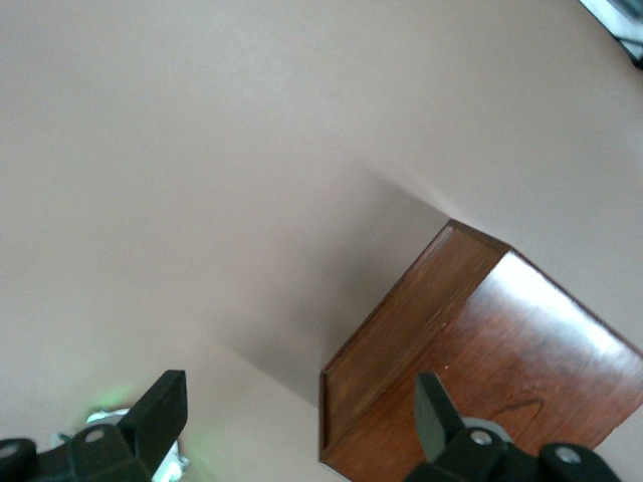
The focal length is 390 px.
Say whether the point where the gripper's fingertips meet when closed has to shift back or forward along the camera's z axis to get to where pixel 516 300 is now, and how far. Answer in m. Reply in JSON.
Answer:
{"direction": "forward", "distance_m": 0.267}

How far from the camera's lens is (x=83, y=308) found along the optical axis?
2.149ft

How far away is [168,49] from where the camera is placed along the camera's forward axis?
1.874 ft

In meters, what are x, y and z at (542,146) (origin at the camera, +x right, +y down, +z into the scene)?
(0.339, -0.155, 0.602)

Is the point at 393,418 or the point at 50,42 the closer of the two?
the point at 393,418

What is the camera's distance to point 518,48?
22.54 inches

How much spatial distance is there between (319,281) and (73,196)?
0.42 m

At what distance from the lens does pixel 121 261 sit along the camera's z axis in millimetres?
638

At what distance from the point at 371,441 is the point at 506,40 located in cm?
58.9

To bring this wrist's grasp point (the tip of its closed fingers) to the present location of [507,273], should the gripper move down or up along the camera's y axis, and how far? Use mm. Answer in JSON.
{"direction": "up", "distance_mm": 31}

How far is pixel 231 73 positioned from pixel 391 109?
0.25 metres

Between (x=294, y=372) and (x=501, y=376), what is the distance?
0.35 meters

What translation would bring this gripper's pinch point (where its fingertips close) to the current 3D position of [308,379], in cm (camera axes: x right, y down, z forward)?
(-1.7, 17.3, 51.9)

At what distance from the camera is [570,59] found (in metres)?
0.58

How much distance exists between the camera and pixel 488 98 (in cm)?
58.7

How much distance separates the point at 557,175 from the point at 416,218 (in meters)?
0.23

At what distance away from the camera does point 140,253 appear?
636mm

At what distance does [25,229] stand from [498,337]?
719 mm

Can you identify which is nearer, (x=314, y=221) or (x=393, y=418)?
(x=393, y=418)

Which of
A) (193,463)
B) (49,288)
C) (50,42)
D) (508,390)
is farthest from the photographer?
(193,463)

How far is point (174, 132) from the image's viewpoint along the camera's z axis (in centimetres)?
59.6

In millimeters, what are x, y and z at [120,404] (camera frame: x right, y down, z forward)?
(-368, 286, 694)

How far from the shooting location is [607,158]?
60.6 cm

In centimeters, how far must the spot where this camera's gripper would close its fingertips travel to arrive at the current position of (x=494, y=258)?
33.8

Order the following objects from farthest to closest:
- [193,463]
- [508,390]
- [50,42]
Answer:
[193,463] → [50,42] → [508,390]

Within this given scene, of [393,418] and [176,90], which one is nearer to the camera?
[393,418]

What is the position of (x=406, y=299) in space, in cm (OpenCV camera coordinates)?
(12.0, 8.0, 57.4)
